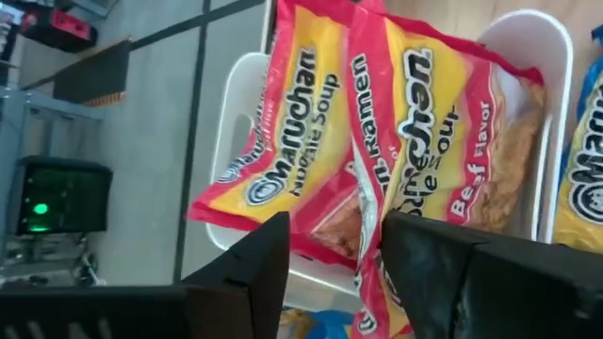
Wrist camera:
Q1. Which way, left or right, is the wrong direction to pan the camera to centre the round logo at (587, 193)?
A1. left

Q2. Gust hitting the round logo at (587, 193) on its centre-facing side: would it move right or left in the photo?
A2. right

